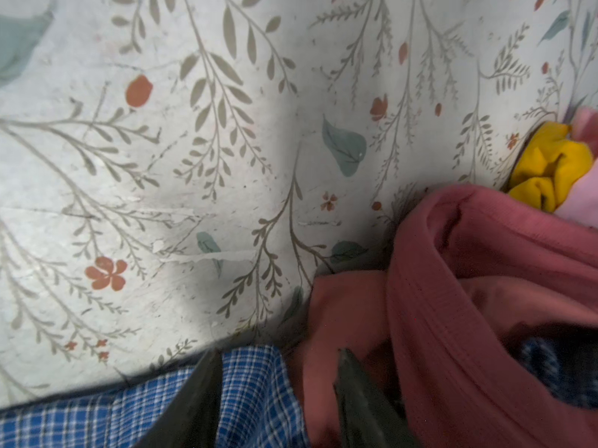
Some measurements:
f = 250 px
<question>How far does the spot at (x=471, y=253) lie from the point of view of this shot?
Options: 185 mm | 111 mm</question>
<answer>185 mm</answer>
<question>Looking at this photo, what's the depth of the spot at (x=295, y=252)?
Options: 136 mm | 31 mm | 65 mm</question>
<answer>136 mm</answer>
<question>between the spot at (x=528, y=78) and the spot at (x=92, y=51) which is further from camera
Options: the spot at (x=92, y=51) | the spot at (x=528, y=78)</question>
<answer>the spot at (x=528, y=78)</answer>
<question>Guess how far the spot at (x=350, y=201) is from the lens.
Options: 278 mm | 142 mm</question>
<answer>142 mm</answer>
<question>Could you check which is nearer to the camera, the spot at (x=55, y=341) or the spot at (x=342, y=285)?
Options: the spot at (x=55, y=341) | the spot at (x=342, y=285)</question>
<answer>the spot at (x=55, y=341)</answer>
